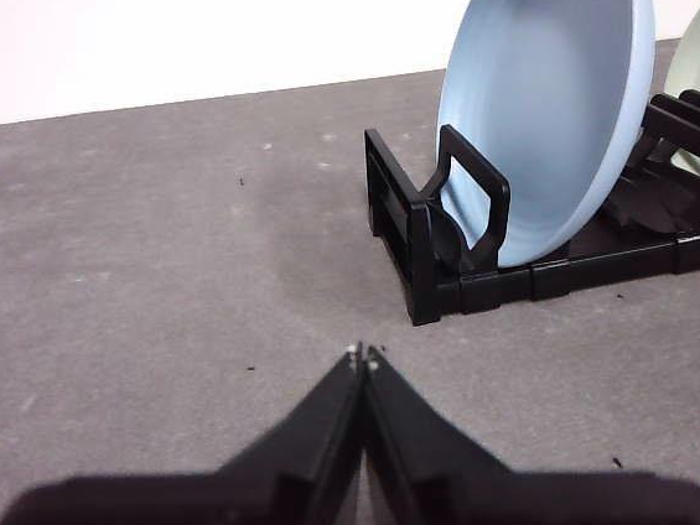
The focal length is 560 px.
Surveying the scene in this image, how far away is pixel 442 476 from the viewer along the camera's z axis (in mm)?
60

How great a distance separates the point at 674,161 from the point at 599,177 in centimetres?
22.0

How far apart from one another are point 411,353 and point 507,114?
6.91 inches

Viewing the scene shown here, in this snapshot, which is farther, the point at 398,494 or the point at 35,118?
the point at 35,118

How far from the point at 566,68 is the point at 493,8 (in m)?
0.09

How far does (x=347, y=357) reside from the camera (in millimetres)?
123

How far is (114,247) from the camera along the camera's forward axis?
0.43m

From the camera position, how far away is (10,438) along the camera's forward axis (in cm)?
28.2

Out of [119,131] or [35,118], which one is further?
[35,118]

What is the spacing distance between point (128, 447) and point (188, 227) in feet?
0.69

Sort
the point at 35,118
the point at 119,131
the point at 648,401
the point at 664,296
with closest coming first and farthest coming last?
1. the point at 648,401
2. the point at 664,296
3. the point at 119,131
4. the point at 35,118

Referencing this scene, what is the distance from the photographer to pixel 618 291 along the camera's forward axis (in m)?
0.34

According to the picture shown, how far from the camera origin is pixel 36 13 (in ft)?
2.16

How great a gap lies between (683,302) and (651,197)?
89 mm

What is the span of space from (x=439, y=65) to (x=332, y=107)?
20.7 cm

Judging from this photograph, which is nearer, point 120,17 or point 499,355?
point 499,355

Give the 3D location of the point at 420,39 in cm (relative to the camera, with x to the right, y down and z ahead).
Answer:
(9.6, -30.3, 75.6)

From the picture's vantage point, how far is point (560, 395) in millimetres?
275

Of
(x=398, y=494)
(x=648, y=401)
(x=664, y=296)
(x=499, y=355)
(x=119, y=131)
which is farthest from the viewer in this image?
(x=119, y=131)

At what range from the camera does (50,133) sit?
2.178ft

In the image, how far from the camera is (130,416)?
0.944 ft

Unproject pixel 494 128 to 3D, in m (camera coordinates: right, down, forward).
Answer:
(0.100, -0.092, 0.383)

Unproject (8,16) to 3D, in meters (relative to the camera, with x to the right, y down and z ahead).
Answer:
(-0.395, -0.285, 0.656)
